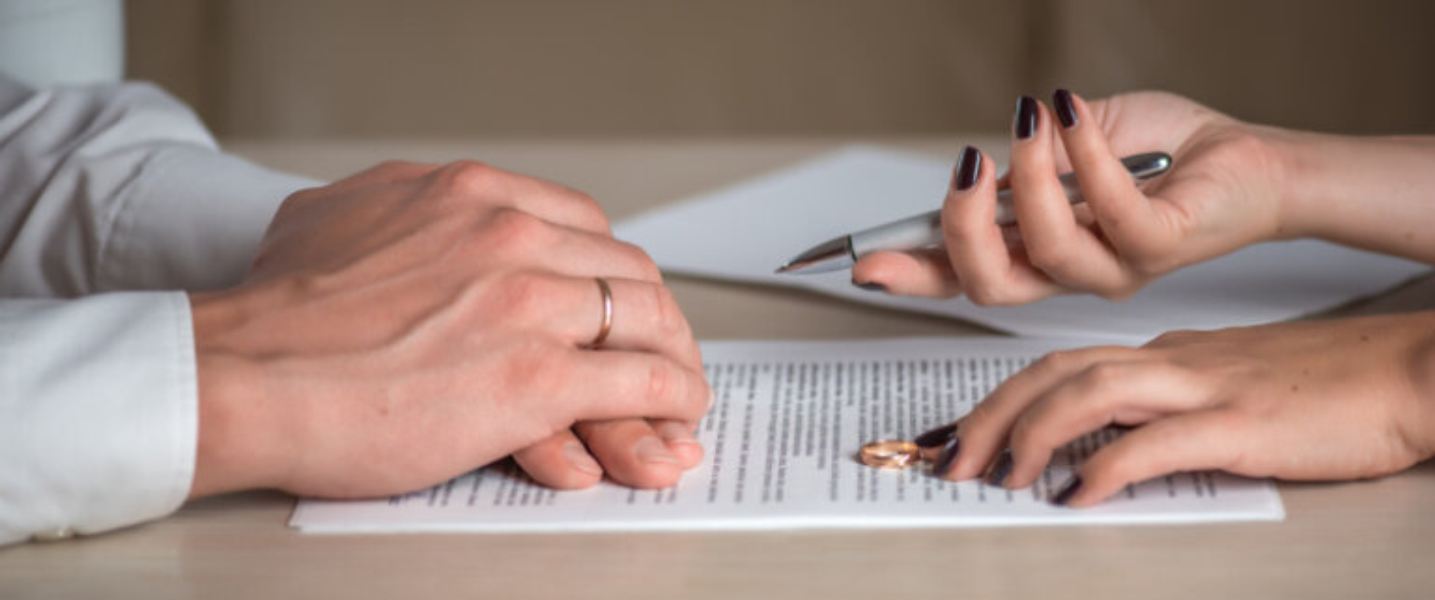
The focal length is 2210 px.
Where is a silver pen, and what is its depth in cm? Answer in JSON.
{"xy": [931, 223], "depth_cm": 75.1}
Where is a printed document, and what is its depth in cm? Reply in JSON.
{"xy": [813, 457], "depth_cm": 65.9}
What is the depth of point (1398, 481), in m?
0.633
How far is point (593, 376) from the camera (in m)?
0.654
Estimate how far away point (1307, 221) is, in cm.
78.5
